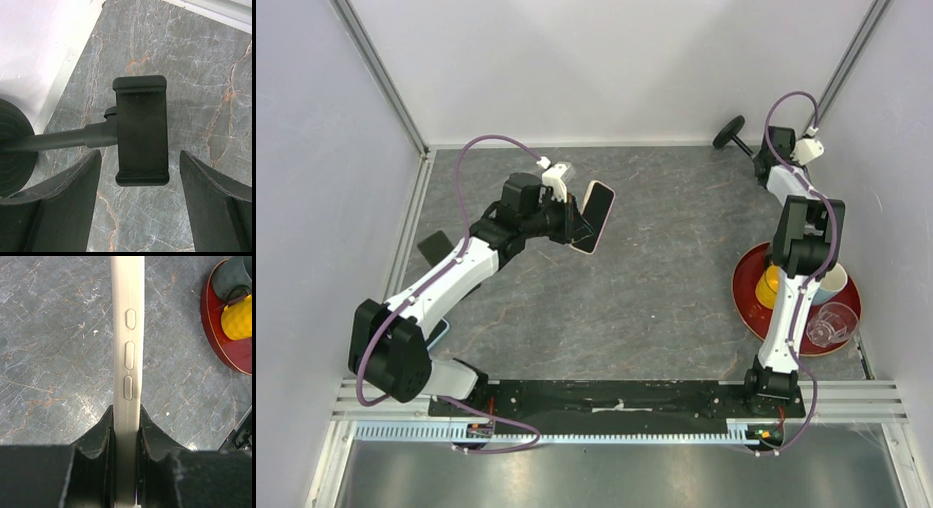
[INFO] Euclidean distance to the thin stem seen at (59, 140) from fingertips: 87 millimetres
